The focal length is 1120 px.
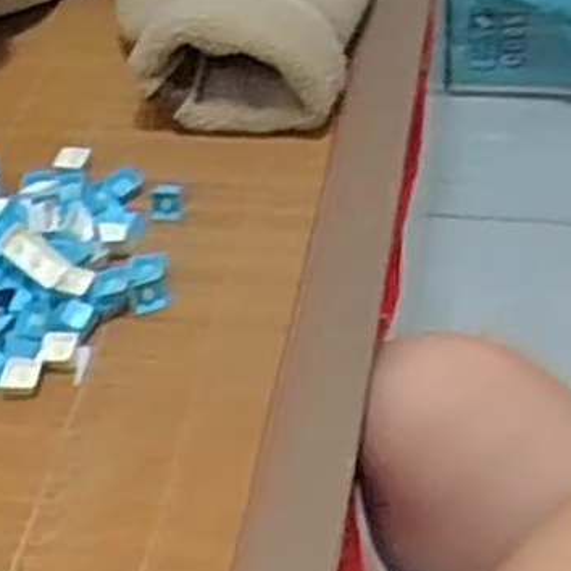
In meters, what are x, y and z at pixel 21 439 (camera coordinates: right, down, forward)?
(-0.131, 0.076, 0.569)

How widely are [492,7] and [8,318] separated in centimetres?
92.5

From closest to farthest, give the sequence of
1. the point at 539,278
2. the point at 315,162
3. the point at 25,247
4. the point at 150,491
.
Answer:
the point at 150,491 → the point at 25,247 → the point at 315,162 → the point at 539,278

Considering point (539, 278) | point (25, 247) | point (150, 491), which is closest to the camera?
point (150, 491)

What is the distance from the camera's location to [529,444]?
561 mm

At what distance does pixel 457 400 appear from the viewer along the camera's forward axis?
0.56 m

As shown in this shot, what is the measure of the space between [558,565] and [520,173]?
103.2cm

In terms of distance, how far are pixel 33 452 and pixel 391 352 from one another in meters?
0.19

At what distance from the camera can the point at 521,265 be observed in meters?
1.30

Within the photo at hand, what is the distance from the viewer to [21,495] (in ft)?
1.79

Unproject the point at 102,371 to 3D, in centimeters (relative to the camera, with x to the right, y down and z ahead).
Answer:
(-9.5, 4.5, 59.4)

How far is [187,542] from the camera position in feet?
1.73

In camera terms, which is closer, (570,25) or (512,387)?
(512,387)

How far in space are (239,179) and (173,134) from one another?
0.06 m

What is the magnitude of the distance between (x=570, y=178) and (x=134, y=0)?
0.76 m

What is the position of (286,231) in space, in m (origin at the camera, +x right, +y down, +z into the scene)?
(0.001, -0.032, 0.655)

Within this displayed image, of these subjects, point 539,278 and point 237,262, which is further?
point 539,278

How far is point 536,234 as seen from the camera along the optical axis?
1.31 metres

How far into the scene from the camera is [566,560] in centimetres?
38.1

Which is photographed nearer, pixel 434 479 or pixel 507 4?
pixel 434 479

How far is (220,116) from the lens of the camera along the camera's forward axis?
2.334 ft

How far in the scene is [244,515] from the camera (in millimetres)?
536

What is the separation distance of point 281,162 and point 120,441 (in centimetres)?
21.7
